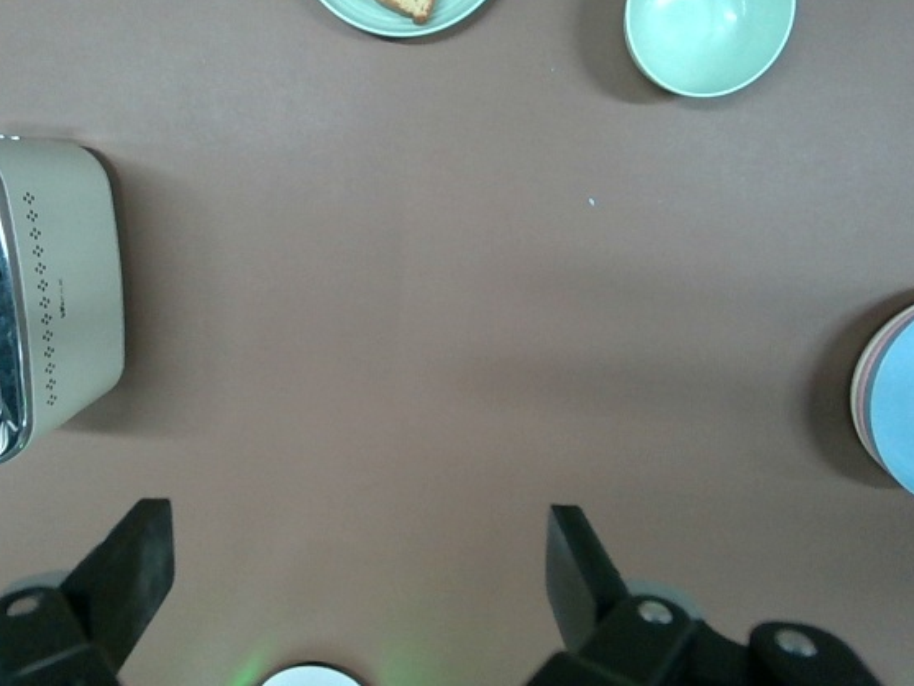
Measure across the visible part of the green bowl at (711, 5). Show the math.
Actual span ~ 13.4 cm
Edges: (626, 8), (795, 8)
Span in the image = 795 - 626 = 169 px
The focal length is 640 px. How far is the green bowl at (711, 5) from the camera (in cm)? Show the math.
Depth = focal length * actual span / span in the image = 640 * 13.4 / 169 = 50.7 cm
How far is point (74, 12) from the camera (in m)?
0.582
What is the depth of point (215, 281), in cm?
62.4
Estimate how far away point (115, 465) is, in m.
0.665
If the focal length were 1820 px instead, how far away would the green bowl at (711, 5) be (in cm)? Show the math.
Depth = focal length * actual span / span in the image = 1820 * 13.4 / 169 = 144.3 cm
